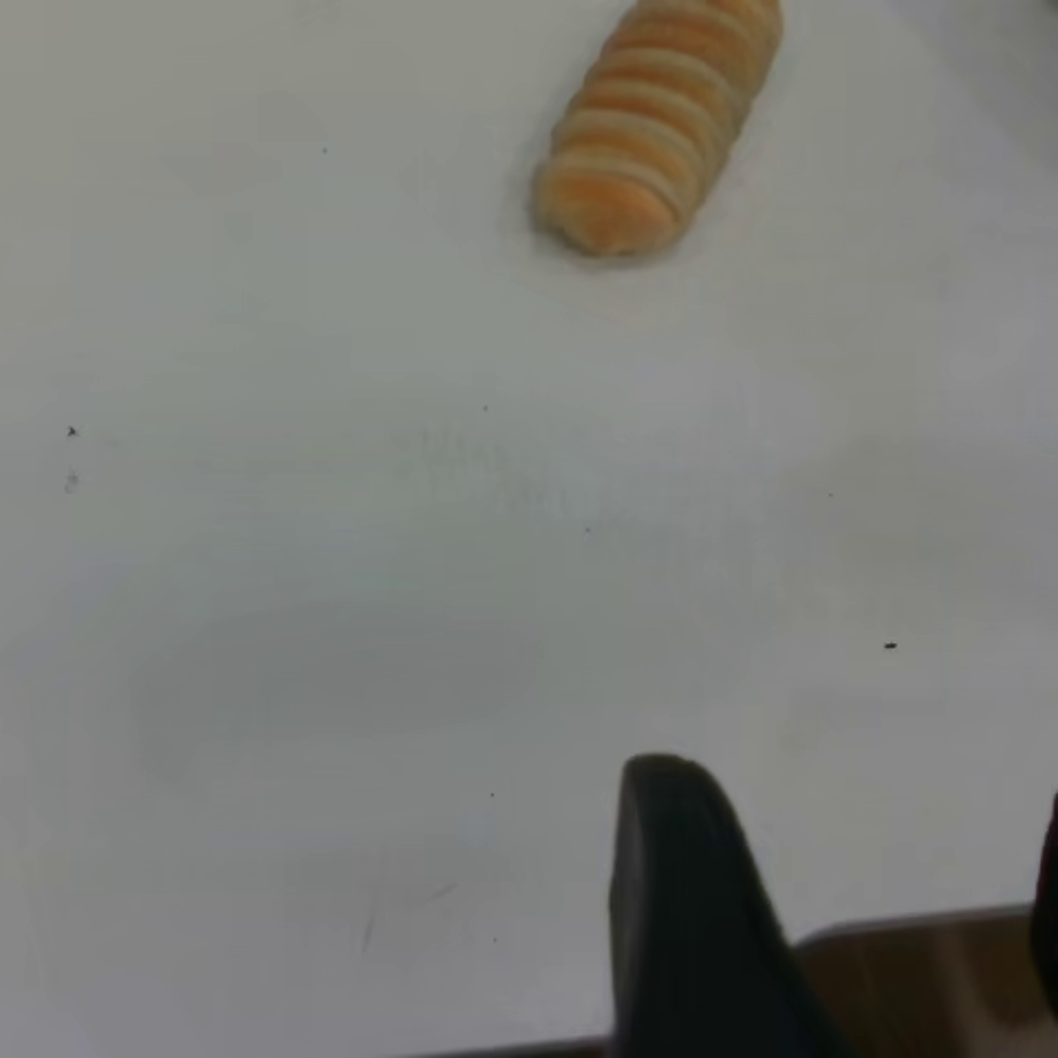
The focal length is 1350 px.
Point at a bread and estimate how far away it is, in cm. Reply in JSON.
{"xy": [660, 122], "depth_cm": 51.3}
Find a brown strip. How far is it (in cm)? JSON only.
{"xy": [951, 981], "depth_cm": 40.4}
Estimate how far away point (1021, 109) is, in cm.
56.4
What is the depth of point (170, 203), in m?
0.551
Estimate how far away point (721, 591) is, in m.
0.464
